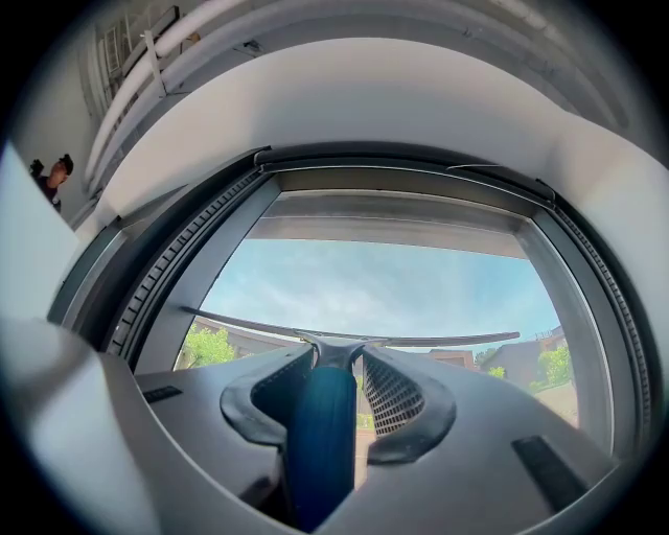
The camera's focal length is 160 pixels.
Question: How far away from the viewer does pixel [436, 164] sit?
Answer: ~24.0 centimeters.

Question: In terms of depth, which comes first from the camera: pixel [465, 210] or pixel [435, 153]?
Answer: Pixel [435, 153].

Question: What's the depth of pixel [284, 194] in this frame?
Answer: ~37.1 centimeters.

Question: I want to know how far pixel [284, 194] is from pixel [436, 164].
Answer: ~34.9 centimeters.

Question: Tell me how far into the scene pixel [365, 218] sits, measured from the camera.
Answer: ~38.2 centimeters.

Question: Where along the depth axis is pixel [238, 142], counting from the camera?
Answer: ~34.3 centimeters.

Question: how far between pixel [365, 218] and pixel [372, 138]
Answer: ~20.6 centimeters.

Question: Estimate the distance from the camera to pixel [372, 138].
Answer: ~31.8 centimeters.

